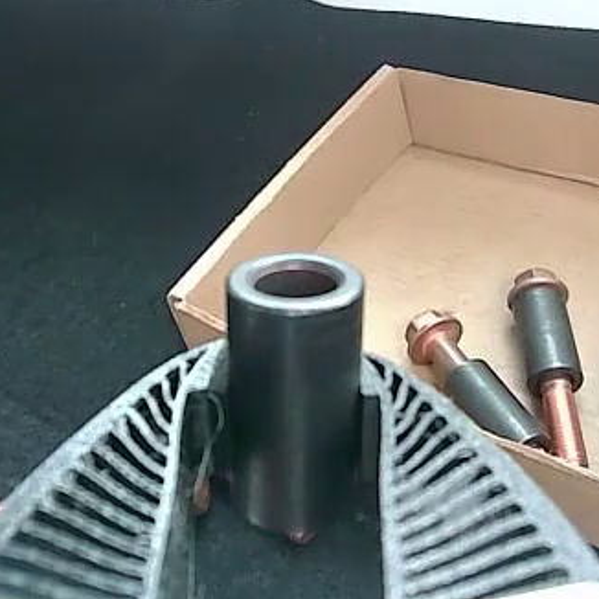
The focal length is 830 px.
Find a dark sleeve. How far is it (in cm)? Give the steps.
Pixel: (294, 405)
Endpoints: (227, 396), (361, 398)
Span in the image = sqrt((361 - 227)^2 + (398 - 396)^2) = 134 px
True span ≈ 1.9 cm
Depth = focal length * true span / span in the image = 830 * 1.9 / 134 = 11.8 cm
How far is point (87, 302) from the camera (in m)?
0.345
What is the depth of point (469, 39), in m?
0.439
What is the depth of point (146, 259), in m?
0.357
